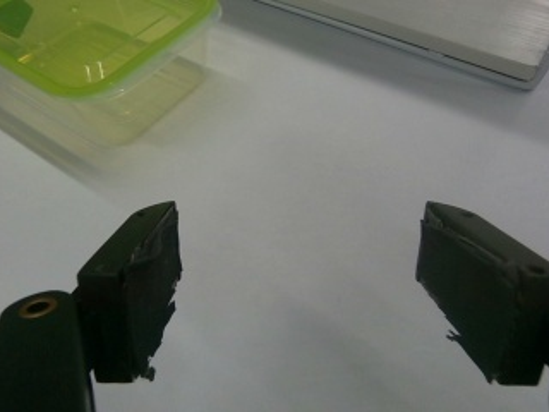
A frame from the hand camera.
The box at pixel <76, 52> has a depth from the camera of 10.3 inches.
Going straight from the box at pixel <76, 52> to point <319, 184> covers 8.0 inches.
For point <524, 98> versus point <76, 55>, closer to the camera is point <524, 98>.
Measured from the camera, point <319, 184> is 7.7 inches away.
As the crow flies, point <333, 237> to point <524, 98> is 5.9 inches.
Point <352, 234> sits 7.0 inches from the camera.
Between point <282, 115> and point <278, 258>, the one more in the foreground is point <278, 258>.
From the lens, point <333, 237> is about 7.0 inches away.
